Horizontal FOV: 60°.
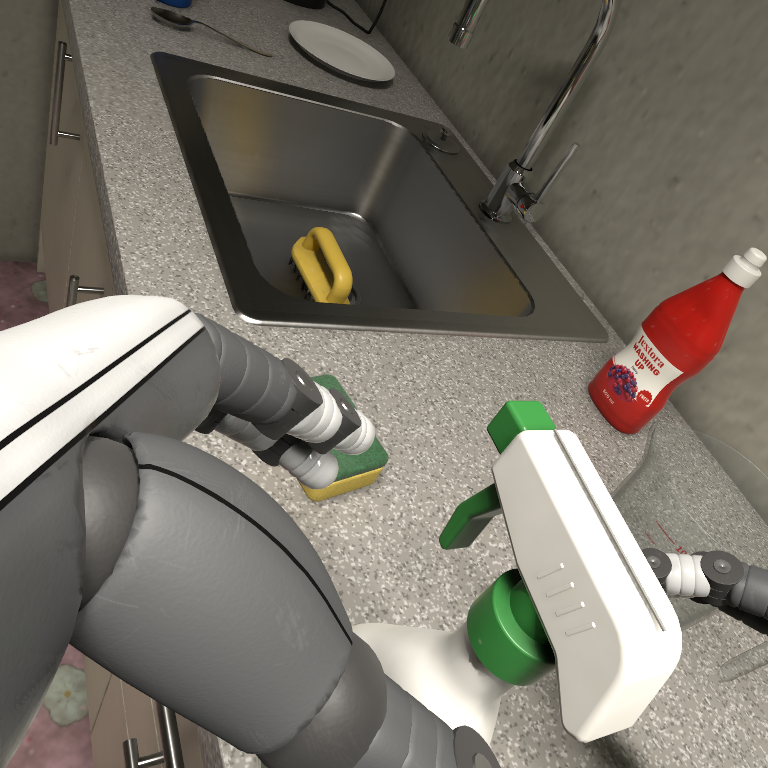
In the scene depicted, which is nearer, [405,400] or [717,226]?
[405,400]

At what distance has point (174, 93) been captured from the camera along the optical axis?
0.844 metres

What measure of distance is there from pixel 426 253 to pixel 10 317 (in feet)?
3.848

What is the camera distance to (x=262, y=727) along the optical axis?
0.089 meters

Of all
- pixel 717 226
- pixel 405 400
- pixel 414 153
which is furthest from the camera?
pixel 414 153

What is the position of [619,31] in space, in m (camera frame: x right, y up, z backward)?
(0.315, 0.471, -0.891)

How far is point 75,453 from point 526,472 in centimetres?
15.5

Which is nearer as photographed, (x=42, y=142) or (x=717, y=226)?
(x=717, y=226)

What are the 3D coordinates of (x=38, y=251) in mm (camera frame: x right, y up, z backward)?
(-911, 349, -1758)

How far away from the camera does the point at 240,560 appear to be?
3.31 inches

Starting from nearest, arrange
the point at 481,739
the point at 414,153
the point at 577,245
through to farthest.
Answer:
the point at 481,739 → the point at 577,245 → the point at 414,153

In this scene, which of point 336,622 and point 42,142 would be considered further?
point 42,142

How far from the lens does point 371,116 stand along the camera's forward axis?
41.88 inches

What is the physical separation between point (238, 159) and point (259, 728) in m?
1.037

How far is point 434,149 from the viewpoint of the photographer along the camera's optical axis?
107.2 cm

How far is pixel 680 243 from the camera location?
0.814 meters

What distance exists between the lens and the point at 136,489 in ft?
0.270

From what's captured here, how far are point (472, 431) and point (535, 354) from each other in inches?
7.32

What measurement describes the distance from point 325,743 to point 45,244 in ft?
5.733

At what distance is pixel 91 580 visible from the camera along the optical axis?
7.8 centimetres

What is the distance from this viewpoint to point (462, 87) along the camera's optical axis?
117.5 cm

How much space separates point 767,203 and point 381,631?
0.676 meters

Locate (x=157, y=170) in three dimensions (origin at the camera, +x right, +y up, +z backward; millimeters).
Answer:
(-243, 230, -717)
